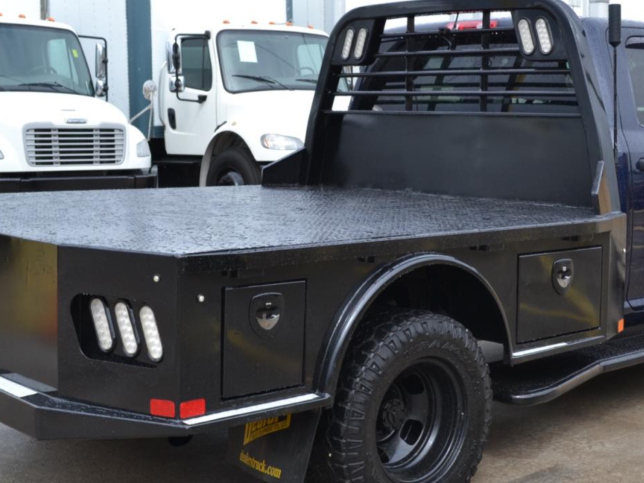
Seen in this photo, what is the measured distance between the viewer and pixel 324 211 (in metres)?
4.74

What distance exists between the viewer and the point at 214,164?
11.8m

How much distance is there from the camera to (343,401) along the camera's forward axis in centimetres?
367

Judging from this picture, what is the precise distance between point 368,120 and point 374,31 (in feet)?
1.57

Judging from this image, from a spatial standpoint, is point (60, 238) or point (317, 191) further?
point (317, 191)

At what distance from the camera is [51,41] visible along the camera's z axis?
11.6m

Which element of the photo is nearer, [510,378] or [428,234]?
[428,234]

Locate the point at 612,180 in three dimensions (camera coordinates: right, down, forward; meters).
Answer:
(1.29, -0.27, 4.84)

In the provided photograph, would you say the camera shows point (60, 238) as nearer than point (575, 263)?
Yes

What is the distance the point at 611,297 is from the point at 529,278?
64 centimetres

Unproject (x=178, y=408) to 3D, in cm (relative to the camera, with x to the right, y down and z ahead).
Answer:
(-42, 49, 326)

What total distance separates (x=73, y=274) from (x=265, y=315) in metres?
0.60

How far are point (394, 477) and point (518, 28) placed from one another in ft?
7.36

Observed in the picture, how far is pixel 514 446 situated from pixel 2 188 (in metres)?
6.53

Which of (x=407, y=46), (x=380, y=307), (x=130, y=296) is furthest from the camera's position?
(x=407, y=46)

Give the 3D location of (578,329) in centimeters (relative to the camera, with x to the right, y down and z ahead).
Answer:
(106, 37, 454)

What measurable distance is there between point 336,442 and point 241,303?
646mm

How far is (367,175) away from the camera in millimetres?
6019

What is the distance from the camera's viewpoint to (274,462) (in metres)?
3.75

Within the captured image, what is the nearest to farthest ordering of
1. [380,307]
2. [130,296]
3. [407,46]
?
[130,296], [380,307], [407,46]

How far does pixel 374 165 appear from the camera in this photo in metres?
5.97

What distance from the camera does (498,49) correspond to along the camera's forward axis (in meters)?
5.26

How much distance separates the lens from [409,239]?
12.4 feet
